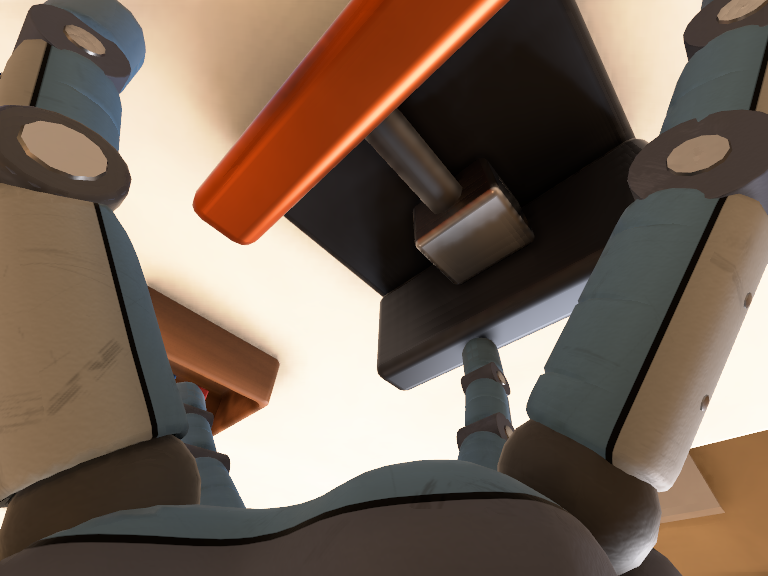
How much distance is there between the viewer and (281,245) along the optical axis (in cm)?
27.3

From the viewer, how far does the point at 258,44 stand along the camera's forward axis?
0.19 meters

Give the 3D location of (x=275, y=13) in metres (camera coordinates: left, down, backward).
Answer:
(0.054, -0.136, -0.178)

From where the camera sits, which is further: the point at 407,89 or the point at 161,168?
the point at 161,168

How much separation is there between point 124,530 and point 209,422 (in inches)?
5.29

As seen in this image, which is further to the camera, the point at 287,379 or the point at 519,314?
the point at 287,379

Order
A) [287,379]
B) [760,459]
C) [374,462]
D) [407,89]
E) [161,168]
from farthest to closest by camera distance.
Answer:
[760,459] > [374,462] > [287,379] > [161,168] > [407,89]

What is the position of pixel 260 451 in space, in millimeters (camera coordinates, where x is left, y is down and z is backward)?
(178, 236, -519)

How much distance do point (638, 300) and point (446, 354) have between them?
153 millimetres

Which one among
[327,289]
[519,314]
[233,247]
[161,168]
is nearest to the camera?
[519,314]

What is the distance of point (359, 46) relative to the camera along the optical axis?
102 mm

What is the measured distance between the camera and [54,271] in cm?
4.5

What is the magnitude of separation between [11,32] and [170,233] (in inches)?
5.02

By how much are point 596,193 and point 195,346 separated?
12.21 inches

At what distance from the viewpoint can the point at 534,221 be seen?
19.2 cm

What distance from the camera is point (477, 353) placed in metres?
0.17

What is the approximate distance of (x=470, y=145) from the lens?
18.9cm

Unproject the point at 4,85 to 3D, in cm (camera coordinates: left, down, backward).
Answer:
(6.0, -3.2, -5.7)

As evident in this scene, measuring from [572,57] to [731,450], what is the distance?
2493 millimetres

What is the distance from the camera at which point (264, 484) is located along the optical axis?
0.61m

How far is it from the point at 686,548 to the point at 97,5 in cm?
256.9

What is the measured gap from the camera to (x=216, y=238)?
0.27 m
